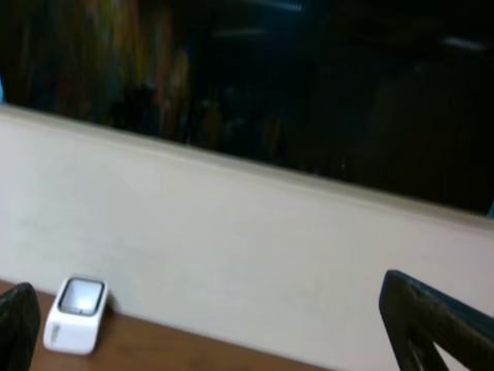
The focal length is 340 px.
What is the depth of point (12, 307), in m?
0.08
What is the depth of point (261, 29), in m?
0.65
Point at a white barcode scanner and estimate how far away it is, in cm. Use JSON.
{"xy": [79, 303], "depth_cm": 61.0}
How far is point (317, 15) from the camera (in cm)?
62.9
